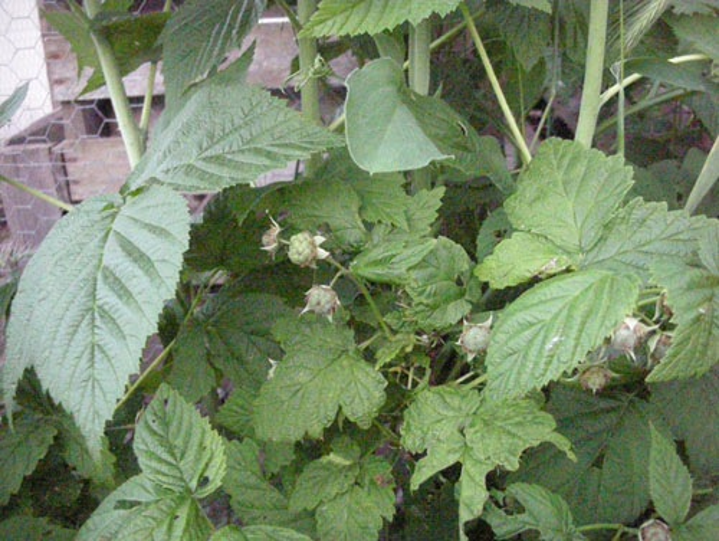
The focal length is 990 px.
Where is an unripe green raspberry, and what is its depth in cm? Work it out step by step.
Pixel: (475, 338)
Edge pixels: (468, 360), (489, 318)
Size in the image = √((489 - 468)² + (360 - 318)²) = 47 px
Real size ≈ 2.1 cm
Distance = focal length × real size / size in the image = 990 × 2.1 / 47 = 44.2 cm
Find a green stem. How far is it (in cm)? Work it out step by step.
Pixel: (420, 85)
Edge pixels: (420, 23), (420, 190)
Size in the image = 190 - 23 = 167 px
Real size ≈ 8.5 cm
Distance = focal length × real size / size in the image = 990 × 8.5 / 167 = 50.4 cm
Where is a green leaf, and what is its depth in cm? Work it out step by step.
Pixel: (227, 138)
Edge pixels: (133, 171), (328, 131)
Size in the image = √((328 - 133)² + (171 - 131)²) = 199 px
Real size ≈ 9.6 cm
Distance = focal length × real size / size in the image = 990 × 9.6 / 199 = 47.8 cm
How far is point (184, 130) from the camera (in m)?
0.477
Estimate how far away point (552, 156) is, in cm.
45.3
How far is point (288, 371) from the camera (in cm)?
45.5
